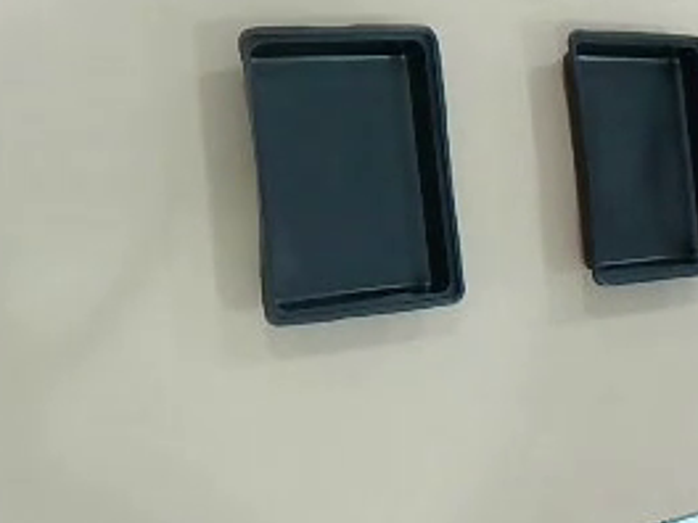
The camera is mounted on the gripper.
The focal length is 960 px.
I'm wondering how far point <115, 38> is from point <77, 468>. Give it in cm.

27.7 centimetres

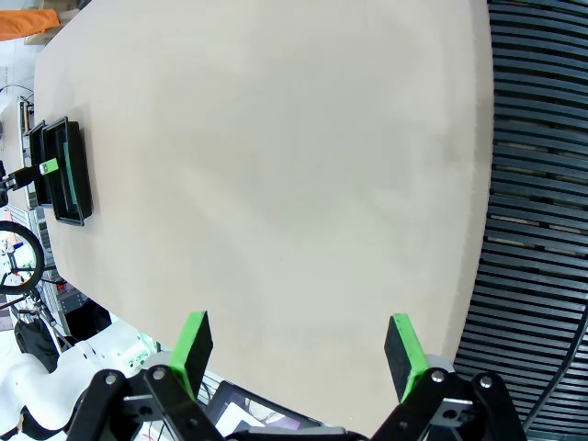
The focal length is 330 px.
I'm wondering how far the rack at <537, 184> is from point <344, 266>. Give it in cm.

16.9 centimetres

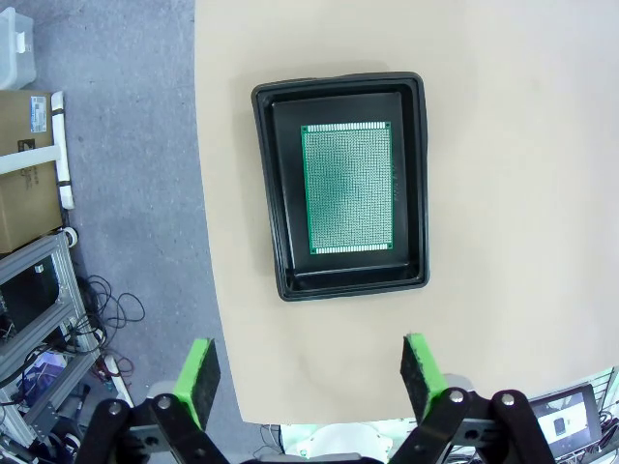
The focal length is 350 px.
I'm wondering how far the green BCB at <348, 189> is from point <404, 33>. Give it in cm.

15.5 centimetres

